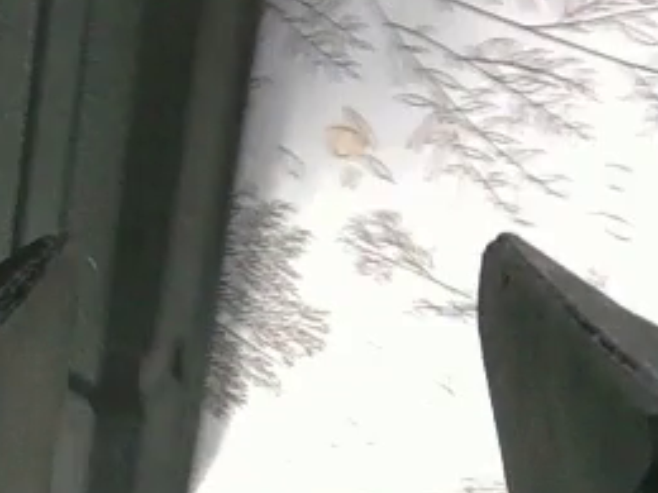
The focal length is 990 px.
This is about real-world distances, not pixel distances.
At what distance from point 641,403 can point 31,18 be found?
0.123 meters

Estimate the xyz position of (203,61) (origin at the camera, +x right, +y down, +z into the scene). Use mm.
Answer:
(-23, -34, 177)

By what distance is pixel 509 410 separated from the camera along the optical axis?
0.134 meters

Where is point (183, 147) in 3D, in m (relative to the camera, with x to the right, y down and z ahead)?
(-0.027, -0.018, 0.179)

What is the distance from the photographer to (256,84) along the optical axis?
0.757 feet

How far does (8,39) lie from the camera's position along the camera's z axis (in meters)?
0.168

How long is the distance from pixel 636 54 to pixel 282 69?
0.260 ft

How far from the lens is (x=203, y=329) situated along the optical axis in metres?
0.215

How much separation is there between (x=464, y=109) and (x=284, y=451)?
96 mm

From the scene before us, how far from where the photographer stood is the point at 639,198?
224mm

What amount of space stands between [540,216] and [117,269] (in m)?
0.100

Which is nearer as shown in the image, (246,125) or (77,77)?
(77,77)

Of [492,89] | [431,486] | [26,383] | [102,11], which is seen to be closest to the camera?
[26,383]

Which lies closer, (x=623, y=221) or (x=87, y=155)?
(x=87, y=155)

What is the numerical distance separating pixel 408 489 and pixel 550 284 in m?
0.140

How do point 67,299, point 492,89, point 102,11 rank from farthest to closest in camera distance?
point 492,89
point 102,11
point 67,299

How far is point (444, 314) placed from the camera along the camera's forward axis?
9.37 inches

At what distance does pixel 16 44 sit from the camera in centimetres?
16.8

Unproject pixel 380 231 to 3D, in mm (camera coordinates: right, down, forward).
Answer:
(12, -4, 235)

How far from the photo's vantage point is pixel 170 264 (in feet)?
0.613

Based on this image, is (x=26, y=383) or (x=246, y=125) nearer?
(x=26, y=383)

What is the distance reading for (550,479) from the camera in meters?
0.115
